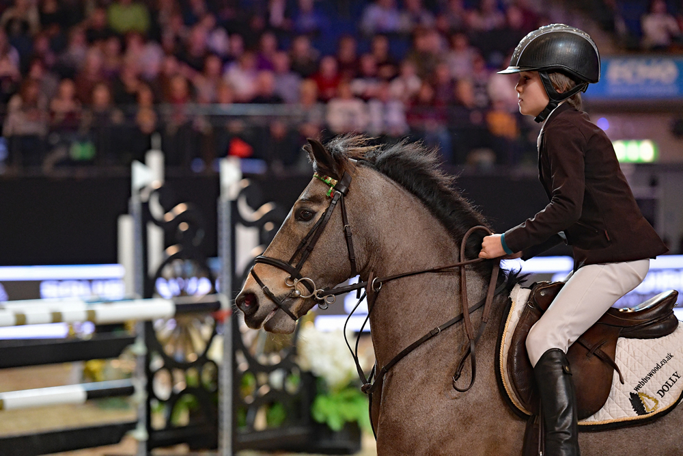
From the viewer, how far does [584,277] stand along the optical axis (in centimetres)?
449

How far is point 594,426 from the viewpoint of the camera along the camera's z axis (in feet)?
14.6

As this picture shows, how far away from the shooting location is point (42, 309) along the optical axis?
713cm

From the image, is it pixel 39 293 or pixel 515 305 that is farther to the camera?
pixel 39 293

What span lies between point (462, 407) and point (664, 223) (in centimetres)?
1295

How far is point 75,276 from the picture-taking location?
46.1 ft

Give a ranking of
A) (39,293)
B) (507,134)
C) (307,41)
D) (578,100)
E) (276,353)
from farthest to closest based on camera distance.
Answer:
(307,41) → (507,134) → (39,293) → (276,353) → (578,100)

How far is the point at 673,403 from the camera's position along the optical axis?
14.6ft

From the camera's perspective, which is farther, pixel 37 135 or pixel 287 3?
pixel 287 3

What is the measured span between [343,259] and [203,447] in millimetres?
4814

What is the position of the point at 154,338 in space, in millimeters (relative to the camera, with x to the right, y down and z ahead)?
(-1207, 712, 8703)

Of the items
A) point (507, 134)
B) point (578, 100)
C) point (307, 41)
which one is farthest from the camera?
point (307, 41)

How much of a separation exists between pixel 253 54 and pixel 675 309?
23.5 feet

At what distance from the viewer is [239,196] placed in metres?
9.16

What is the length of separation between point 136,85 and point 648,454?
42.5 ft

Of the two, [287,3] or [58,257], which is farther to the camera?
[287,3]

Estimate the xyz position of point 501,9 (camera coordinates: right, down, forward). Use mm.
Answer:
(2777, -3790, 23437)

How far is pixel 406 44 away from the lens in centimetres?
2156

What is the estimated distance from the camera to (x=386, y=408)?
4547 millimetres

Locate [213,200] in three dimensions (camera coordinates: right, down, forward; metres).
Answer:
(-1.40, -0.30, 14.73)

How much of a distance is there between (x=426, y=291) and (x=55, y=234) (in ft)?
32.9

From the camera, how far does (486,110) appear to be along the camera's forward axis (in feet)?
55.2

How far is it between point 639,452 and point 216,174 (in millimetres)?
10810
